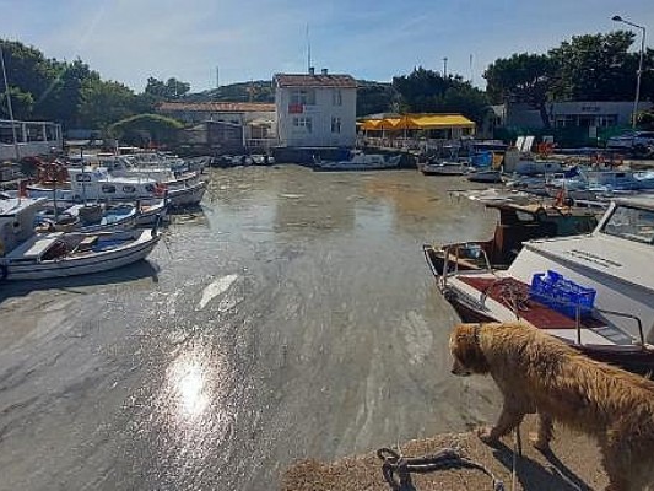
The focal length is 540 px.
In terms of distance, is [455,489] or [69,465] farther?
[69,465]

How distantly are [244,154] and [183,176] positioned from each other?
23616mm

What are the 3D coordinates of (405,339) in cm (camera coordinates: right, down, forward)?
(152, 182, 1060)

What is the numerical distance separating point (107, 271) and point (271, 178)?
88.5 feet

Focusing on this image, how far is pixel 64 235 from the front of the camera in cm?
1687

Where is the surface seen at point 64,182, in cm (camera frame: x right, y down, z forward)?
(-1192, -287, 2414)

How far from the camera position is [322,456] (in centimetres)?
674

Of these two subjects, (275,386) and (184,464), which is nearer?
(184,464)

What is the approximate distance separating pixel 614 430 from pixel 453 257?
8.39 meters

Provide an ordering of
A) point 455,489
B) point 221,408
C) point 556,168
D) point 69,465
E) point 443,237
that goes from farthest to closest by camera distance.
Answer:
point 556,168 → point 443,237 → point 221,408 → point 69,465 → point 455,489

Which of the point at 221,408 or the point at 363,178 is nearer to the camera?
the point at 221,408

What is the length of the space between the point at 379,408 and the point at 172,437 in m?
2.95

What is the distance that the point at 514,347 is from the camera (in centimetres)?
443

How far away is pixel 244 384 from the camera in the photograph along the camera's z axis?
8740 mm

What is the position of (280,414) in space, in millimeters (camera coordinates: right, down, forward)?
(-674, 2427, 7783)

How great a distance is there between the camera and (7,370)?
9226mm

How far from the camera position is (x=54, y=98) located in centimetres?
6821

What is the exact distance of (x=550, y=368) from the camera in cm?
420

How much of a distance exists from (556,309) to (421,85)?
70063 mm

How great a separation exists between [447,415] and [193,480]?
358 cm

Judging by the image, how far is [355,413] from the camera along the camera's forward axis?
782 cm

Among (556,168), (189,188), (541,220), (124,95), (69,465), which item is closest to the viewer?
(69,465)

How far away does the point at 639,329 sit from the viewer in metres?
7.31
